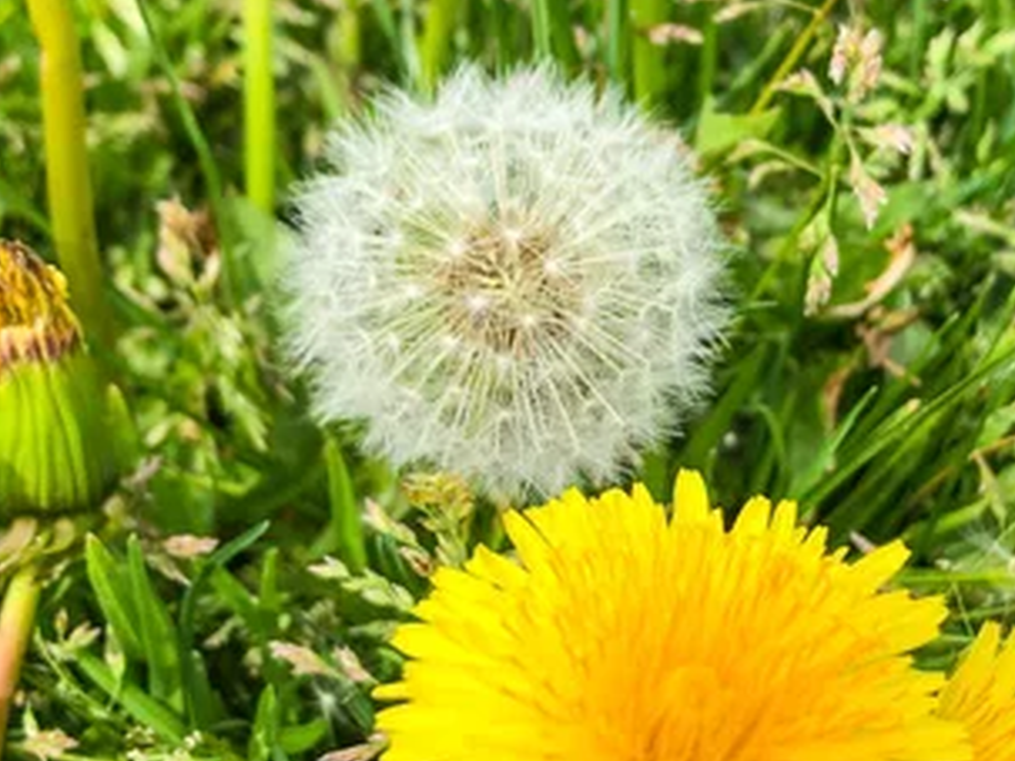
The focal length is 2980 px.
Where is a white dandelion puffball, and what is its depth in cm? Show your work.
Position in the image: (507, 283)
Endpoints: (293, 253), (721, 313)
Size in the image = √((721 − 293)² + (313 − 253)²) = 432 px
Actual size ≈ 4.2 cm
Distance = focal length × actual size / size in the image = 2980 × 4.2 / 432 = 29.0 cm
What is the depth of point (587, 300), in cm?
28.8
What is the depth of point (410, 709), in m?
0.236
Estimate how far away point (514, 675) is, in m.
0.234
